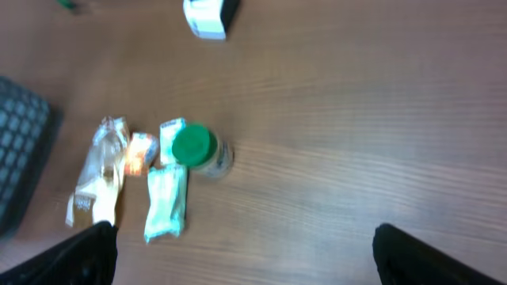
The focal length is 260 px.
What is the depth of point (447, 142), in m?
0.33
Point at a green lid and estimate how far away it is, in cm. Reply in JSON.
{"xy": [194, 145], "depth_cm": 37.1}
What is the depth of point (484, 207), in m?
0.30
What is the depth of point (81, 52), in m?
0.73
